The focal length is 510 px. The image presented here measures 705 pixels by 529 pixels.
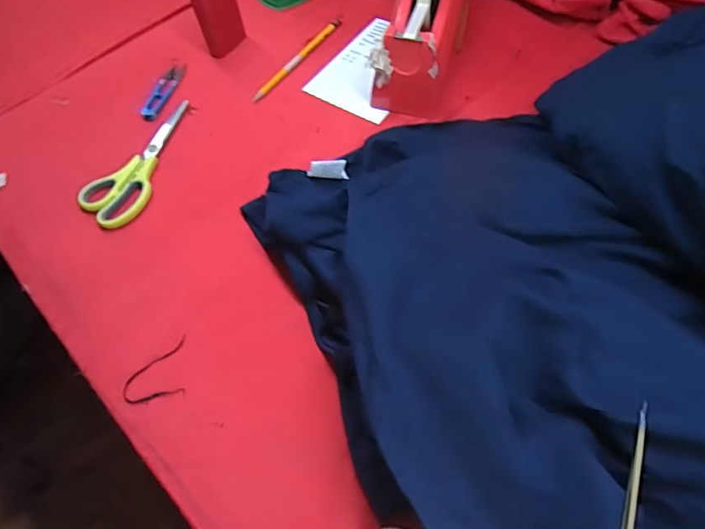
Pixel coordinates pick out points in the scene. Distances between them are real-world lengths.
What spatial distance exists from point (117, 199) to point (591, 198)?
46.9 cm

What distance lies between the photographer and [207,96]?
2.062 ft

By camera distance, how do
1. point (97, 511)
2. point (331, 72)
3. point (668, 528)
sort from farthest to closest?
point (97, 511) → point (331, 72) → point (668, 528)

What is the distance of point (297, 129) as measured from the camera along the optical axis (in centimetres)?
59.2

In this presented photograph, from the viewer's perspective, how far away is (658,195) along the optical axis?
40.9 centimetres

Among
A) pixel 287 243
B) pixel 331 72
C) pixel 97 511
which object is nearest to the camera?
pixel 287 243

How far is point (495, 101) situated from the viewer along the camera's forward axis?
0.593 m

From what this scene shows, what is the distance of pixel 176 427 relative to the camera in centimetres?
42.2

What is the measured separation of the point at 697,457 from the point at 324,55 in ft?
1.864

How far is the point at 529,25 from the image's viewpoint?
25.95 inches

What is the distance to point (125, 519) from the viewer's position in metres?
1.187

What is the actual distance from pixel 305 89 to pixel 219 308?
0.300 meters

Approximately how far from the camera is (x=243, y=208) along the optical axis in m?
0.522

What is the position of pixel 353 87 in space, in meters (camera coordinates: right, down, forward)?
(0.001, -0.214, 0.620)

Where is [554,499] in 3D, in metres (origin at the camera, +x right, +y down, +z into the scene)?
(0.114, 0.132, 0.291)

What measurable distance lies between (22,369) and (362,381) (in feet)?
4.327

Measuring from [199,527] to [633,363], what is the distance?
33.0 cm

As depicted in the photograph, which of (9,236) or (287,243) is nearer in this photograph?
(287,243)

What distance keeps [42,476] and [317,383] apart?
3.776 ft

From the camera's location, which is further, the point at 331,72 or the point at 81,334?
the point at 331,72

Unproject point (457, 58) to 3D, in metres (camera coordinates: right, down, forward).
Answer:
(0.131, -0.258, 0.642)

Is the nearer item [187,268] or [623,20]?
[187,268]

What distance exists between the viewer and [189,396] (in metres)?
0.435
